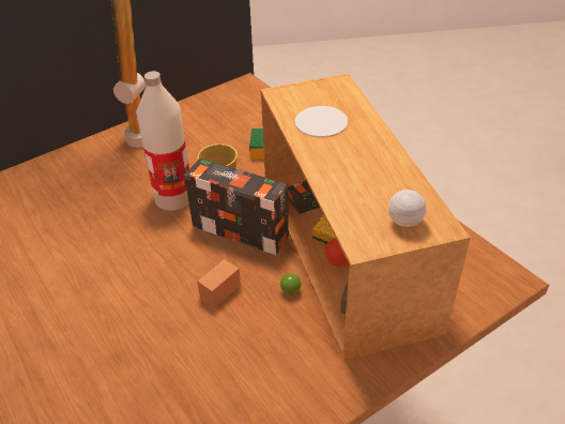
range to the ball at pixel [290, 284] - 118 cm
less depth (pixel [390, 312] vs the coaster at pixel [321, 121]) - Pixel [390, 312]
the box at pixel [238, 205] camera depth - 124 cm
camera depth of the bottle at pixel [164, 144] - 127 cm
